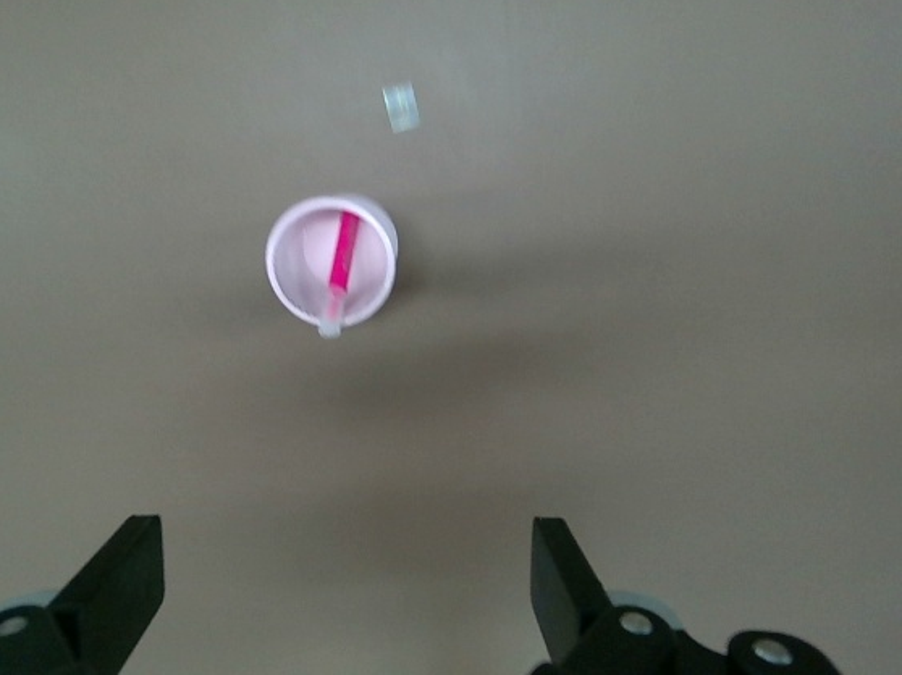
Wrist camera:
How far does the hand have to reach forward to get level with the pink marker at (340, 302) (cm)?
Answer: About 31.9 cm
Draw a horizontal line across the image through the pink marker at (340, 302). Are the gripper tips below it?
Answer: Yes
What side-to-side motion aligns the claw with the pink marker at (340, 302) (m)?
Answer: 0.028 m left
